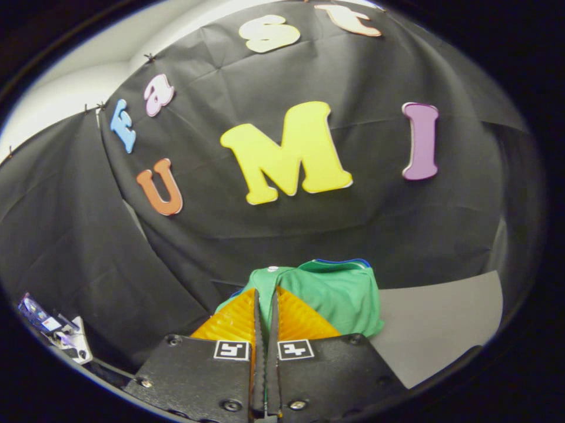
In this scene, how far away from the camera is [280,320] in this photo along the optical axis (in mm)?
92

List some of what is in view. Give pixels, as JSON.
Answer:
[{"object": "green garment", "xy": [339, 294]}]

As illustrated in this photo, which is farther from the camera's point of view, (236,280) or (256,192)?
(236,280)

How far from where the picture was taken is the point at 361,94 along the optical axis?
409 millimetres

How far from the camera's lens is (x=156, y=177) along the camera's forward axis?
0.775 metres

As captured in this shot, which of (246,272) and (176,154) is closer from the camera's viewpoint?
(176,154)

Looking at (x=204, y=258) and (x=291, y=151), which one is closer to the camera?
(x=291, y=151)

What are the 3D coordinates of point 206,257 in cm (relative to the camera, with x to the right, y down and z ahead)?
(-40.4, 28.0, 93.0)

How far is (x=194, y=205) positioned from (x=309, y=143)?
0.576m

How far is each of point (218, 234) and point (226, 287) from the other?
0.487 metres

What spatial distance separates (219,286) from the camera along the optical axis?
1069 millimetres

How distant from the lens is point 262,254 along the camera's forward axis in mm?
802

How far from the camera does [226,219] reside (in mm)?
766

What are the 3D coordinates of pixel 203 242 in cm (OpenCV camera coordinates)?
(-39.0, 17.7, 87.9)

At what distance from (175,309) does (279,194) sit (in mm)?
1181

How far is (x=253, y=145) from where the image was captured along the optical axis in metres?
0.568

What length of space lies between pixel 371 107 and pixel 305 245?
60.2 cm

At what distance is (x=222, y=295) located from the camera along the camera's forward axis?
112.9cm
